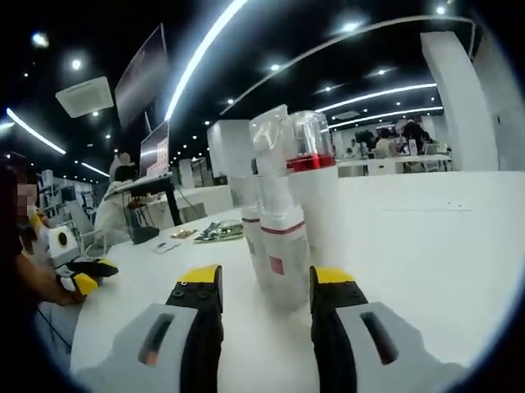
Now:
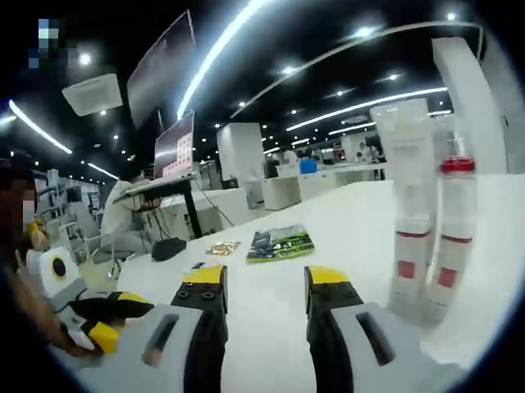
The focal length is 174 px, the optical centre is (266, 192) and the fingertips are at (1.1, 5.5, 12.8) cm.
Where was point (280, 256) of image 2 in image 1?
[218, 239]
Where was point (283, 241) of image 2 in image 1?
[225, 228]
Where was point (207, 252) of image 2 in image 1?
[171, 237]
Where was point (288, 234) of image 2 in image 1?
[232, 224]
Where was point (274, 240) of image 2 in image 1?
[220, 228]
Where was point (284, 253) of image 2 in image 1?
[222, 237]
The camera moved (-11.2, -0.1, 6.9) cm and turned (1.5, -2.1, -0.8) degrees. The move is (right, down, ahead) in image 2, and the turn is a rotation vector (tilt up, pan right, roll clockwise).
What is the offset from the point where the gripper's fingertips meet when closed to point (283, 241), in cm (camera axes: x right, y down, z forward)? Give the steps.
Same point in image 1: (225, 228)
Lens distortion: small
Without the rotation = (225, 228) rotated by (-1.5, 2.1, 0.8) degrees = (231, 232)
Shift in x = 231 − 283 = -52 px
Pixels from centre = 231 − 266 = -35 px
Depth = (focal length × move right − pixels from centre × move ahead) / shift = (174 × (-11.2) − (-35) × 6.9) / (-52) = (-1948.8 − (-241.5)) / (-52) = -1707.3 / (-52) = 32.8 cm
Right of the camera ≈ 3.4 cm
Down from the camera ≈ 9.6 cm
From the fingertips = (right, down, depth) − fingertips = (3.4, 9.6, 32.8) − (1.1, 5.5, 12.8) = (2.3, 4.1, 20.0) cm
Would closing now pinch that exact spot? no
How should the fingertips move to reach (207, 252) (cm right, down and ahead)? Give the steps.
Same point in image 1: (171, 237)
Lens distortion: too large to triangulate
Depth by eye ≈ 34.0 cm
Right of the camera ≈ -12.6 cm
Down from the camera ≈ 12.9 cm
From the fingertips = (right, down, depth) − fingertips = (-12.6, 12.9, 34.0) − (1.1, 5.5, 12.8) = (-13.7, 7.4, 21.2) cm
Would closing now pinch that exact spot? no
